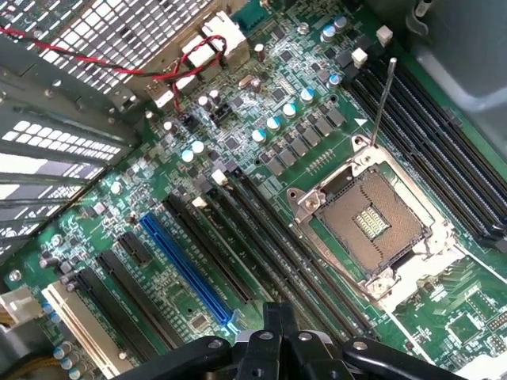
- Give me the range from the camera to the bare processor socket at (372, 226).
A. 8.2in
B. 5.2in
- A. 8.2in
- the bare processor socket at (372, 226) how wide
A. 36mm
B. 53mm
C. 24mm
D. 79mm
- D. 79mm
